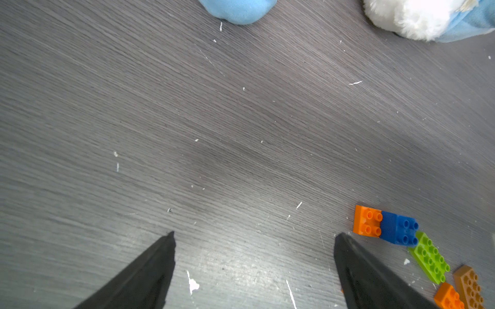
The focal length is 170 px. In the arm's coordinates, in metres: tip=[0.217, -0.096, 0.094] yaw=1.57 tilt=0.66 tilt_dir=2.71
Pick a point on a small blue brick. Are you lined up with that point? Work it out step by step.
Small blue brick: at (399, 228)
Going straight down, the gripper lands at: (225, 213)
Gap right in the image: about 0.197 m
Gap up in the image: about -0.023 m
Image right, in the arm's axes = (cos(yaw), sin(yaw)) = (cos(1.57), sin(1.57)) = (0.001, 1.000)
Image up, in the arm's axes = (-sin(yaw), cos(yaw)) = (-1.000, 0.001)
Move = gap right * image right + gap up * image up = 0.197 * (0.001, 1.000) + (-0.023) * (-1.000, 0.001) = (0.023, 0.197) m
Target = tip + move = (0.217, -0.096) + (0.023, 0.197) = (0.240, 0.101) m
Length of the move = sqrt(0.023^2 + 0.197^2) = 0.198 m
Lined up (within 0.02 m)? 0.198 >= 0.02, so no
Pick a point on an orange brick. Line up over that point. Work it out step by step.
Orange brick: at (368, 217)
Going straight down, the gripper lands at: (225, 213)
Gap right in the image: about 0.173 m
Gap up in the image: about -0.013 m
Image right, in the arm's axes = (cos(yaw), sin(yaw)) = (cos(1.57), sin(1.57)) = (0.001, 1.000)
Image up, in the arm's axes = (-sin(yaw), cos(yaw)) = (-1.000, 0.001)
Move = gap right * image right + gap up * image up = 0.173 * (0.001, 1.000) + (-0.013) * (-1.000, 0.001) = (0.013, 0.173) m
Target = tip + move = (0.217, -0.096) + (0.013, 0.173) = (0.230, 0.077) m
Length of the move = sqrt(0.013^2 + 0.173^2) = 0.173 m
Lined up already (within 0.02 m)? 0.173 >= 0.02, so no
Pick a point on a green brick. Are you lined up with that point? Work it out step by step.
Green brick: at (430, 260)
Going straight down, the gripper lands at: (225, 213)
Gap right in the image: about 0.278 m
Gap up in the image: about -0.074 m
Image right, in the arm's axes = (cos(yaw), sin(yaw)) = (cos(1.57), sin(1.57)) = (0.001, 1.000)
Image up, in the arm's axes = (-sin(yaw), cos(yaw)) = (-1.000, 0.001)
Move = gap right * image right + gap up * image up = 0.278 * (0.001, 1.000) + (-0.074) * (-1.000, 0.001) = (0.074, 0.278) m
Target = tip + move = (0.217, -0.096) + (0.074, 0.278) = (0.291, 0.182) m
Length of the move = sqrt(0.074^2 + 0.278^2) = 0.288 m
Lined up (within 0.02 m)? 0.288 >= 0.02, so no
